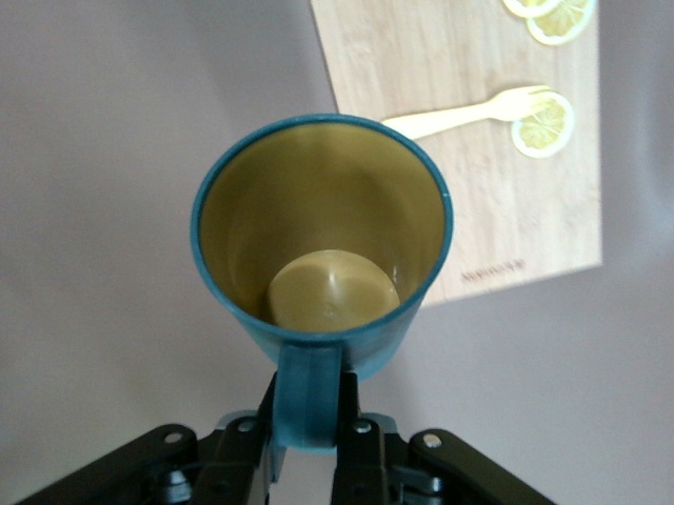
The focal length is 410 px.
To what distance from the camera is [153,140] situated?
400 millimetres

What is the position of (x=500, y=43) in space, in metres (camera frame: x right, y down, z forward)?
(0.143, -0.191, 0.362)

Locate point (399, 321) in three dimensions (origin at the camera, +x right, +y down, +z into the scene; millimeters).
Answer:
(18, 20, 124)

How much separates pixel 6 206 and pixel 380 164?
0.456 m

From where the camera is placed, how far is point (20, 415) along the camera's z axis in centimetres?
54.2

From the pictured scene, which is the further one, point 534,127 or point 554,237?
point 554,237

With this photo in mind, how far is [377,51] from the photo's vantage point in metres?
0.363

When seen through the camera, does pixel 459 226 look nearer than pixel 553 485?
Yes

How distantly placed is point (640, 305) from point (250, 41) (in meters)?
0.526

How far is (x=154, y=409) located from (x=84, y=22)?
0.451 metres

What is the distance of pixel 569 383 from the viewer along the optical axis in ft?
1.754

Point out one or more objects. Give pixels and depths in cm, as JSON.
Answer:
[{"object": "cup", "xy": [321, 237], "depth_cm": 19.9}]

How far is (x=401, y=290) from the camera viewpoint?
197mm

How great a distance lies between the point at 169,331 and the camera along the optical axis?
1.611ft

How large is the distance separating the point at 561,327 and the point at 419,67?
0.352m

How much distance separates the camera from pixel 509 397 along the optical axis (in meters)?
0.541

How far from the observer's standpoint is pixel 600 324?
49.8 centimetres

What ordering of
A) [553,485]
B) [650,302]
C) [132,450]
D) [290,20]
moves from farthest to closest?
[553,485], [650,302], [290,20], [132,450]
